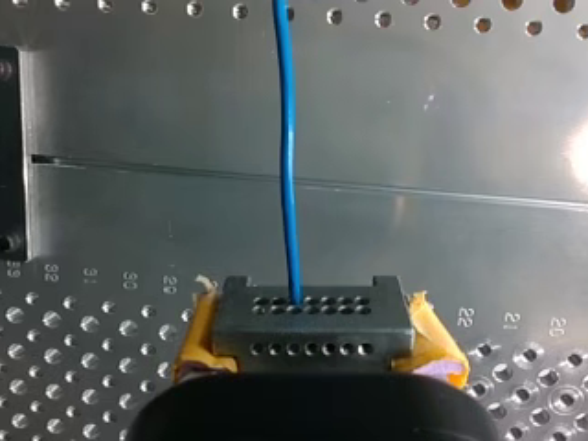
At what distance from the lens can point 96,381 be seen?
28.3 centimetres

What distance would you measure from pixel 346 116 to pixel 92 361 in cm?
17.6

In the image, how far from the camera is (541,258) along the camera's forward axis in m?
0.24

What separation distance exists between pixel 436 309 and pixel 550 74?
0.11 meters

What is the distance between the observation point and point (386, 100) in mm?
237

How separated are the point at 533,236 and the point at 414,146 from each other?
0.07m

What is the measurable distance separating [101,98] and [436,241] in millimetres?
164

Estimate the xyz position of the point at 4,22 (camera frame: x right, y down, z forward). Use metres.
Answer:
(-0.130, -0.088, 0.254)

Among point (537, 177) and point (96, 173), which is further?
point (96, 173)

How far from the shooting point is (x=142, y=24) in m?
0.24

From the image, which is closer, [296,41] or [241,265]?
[296,41]

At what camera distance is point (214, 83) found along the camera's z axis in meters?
0.25

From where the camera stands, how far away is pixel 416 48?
0.23 meters

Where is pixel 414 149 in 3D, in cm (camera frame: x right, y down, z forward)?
(5.2, -3.1, 23.9)

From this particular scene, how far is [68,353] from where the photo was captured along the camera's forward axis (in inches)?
11.12

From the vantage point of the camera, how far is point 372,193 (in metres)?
0.25
